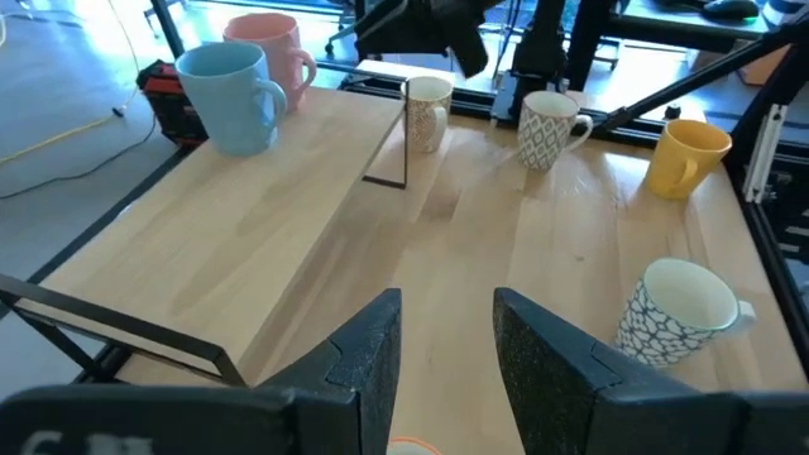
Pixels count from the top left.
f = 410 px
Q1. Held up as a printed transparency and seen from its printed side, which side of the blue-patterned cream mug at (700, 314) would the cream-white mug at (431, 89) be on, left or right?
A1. left

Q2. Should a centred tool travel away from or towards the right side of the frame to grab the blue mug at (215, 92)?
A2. away from

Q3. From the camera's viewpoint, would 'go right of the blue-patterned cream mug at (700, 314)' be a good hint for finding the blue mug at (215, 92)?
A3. no

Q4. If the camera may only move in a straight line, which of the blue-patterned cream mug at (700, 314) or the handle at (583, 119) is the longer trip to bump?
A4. the handle

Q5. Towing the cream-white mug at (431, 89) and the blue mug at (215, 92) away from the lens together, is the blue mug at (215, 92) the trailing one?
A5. yes

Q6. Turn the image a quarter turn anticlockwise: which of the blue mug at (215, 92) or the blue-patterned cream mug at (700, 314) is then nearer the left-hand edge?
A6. the blue mug

